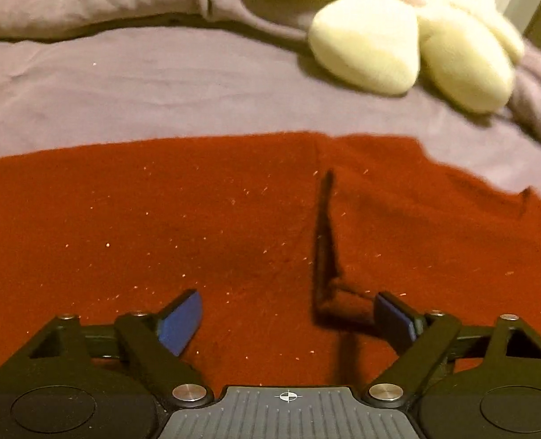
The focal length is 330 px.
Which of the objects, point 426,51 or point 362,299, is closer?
point 362,299

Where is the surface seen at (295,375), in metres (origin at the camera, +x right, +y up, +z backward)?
(0.011, -0.071, -0.140)

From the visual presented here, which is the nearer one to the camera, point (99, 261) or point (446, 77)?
point (99, 261)

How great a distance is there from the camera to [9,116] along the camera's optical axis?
0.235 metres

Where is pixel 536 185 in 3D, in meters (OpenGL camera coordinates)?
(0.385, 0.048, -0.364)

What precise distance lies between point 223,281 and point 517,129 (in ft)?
1.939

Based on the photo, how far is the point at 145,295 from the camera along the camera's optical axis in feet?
0.506

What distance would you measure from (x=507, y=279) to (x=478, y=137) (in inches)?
10.65

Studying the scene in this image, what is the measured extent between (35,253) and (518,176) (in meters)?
0.528

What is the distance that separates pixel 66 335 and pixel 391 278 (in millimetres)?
176

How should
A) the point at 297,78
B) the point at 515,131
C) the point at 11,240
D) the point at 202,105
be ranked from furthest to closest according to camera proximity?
1. the point at 515,131
2. the point at 297,78
3. the point at 202,105
4. the point at 11,240

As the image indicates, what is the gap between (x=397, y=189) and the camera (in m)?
0.245

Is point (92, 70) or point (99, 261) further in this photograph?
point (92, 70)

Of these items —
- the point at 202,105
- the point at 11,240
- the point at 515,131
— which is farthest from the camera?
the point at 515,131

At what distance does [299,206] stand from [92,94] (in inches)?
9.33

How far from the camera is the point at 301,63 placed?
40.8 centimetres

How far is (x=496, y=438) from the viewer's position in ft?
0.129

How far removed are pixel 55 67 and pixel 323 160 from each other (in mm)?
325

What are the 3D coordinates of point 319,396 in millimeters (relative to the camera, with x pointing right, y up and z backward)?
(10, -37, -61)

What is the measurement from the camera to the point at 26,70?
11.21 inches

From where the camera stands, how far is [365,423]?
0.052 metres

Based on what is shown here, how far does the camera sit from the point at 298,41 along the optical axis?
0.417 metres

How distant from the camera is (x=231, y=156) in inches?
9.01
